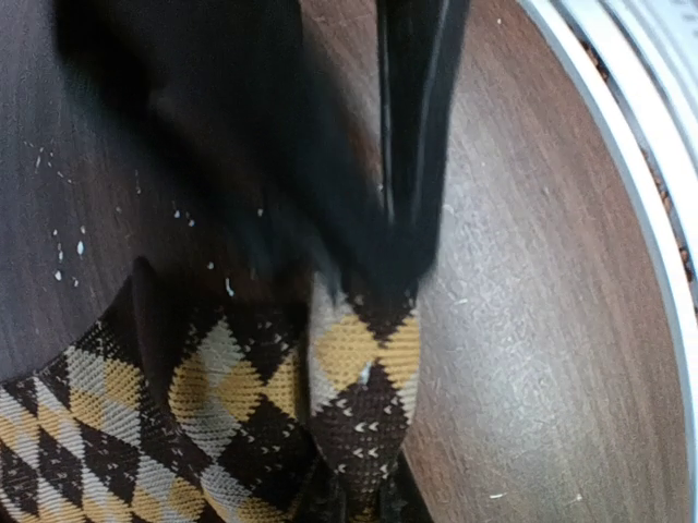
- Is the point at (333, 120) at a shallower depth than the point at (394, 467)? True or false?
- False
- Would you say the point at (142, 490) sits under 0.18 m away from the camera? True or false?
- True
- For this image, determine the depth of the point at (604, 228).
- 0.103 m
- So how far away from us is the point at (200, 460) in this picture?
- 0.085 m
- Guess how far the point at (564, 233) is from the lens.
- 0.103 m
